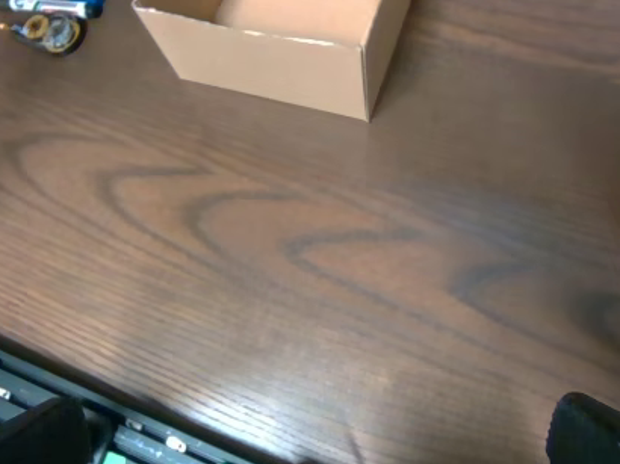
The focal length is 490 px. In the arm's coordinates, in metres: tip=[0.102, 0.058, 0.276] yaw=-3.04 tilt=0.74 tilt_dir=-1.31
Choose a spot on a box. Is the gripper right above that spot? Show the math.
Box: pixel (285, 41)
Where the gripper would land: (371, 411)
Gap right in the image ≈ -0.050 m
Gap up in the image ≈ 0.257 m
Image right, in the arm's axes = (cos(yaw), sin(yaw)) = (cos(-3.04), sin(-3.04)) = (-0.995, -0.101)
Image up, in the arm's axes = (-sin(yaw), cos(yaw)) = (0.101, -0.995)
Move = gap right · image right + gap up · image up = -0.050 · (-0.995, -0.101) + 0.257 · (0.101, -0.995) = (0.076, -0.251) m
Goal = tip + move = (0.102, 0.058) + (0.076, -0.251) = (0.178, -0.193) m
Length of the move = √(0.076² + (-0.251)²) = 0.262 m
Lined up (within 0.02 m)? 0.262 ≥ 0.02, so no
